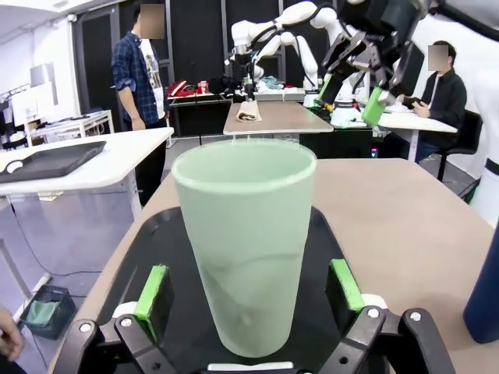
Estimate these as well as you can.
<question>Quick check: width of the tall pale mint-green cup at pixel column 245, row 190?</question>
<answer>2.9 inches wide.</answer>
